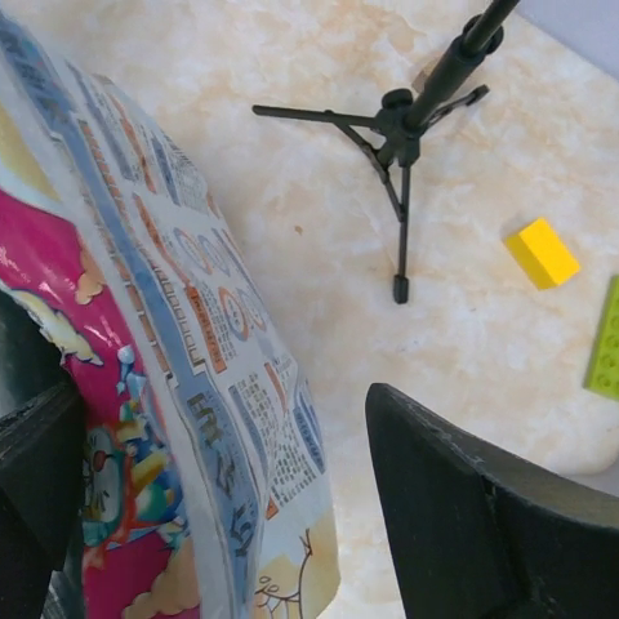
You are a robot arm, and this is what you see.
The pet-food bag near (8,142) lies at roughly 5.1 inches from the camera.
From one end to the other, the yellow block near (540,252) is roughly 2.0 inches.
